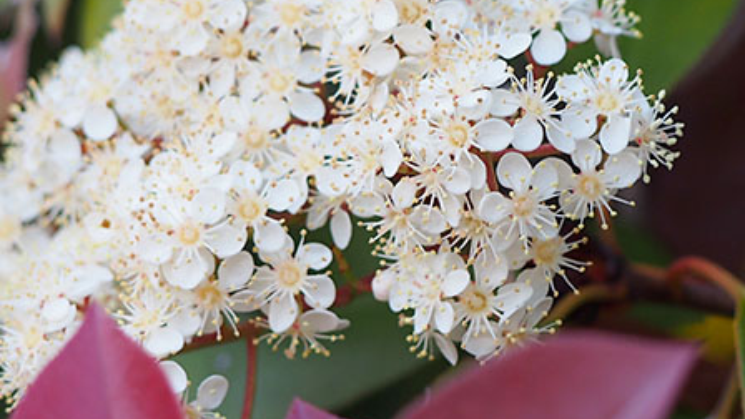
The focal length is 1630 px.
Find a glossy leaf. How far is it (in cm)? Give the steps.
Position in the image: (311, 373)
Opposite edges: (192, 379), (441, 363)
Size in the image = sqrt((441 - 192)**2 + (379 - 363)**2) = 250 px
True size ~ 3.4 cm
Distance = focal length * true size / size in the image = 1630 * 3.4 / 250 = 22.2 cm
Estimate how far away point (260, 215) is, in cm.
19.2
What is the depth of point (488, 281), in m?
0.189
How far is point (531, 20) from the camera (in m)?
0.199
